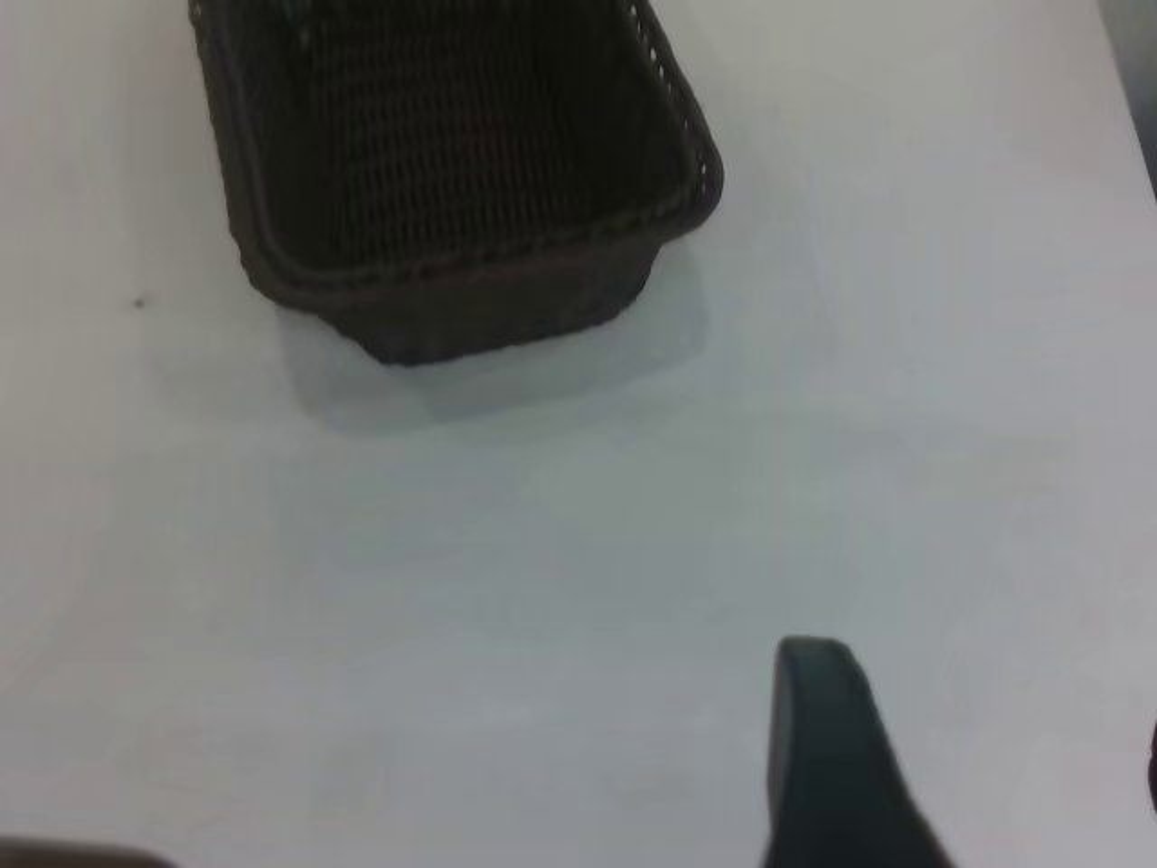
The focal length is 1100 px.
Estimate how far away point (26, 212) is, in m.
0.56
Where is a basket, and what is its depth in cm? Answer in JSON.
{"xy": [463, 176], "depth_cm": 57.4}
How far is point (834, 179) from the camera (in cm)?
59.3
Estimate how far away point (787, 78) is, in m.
0.63
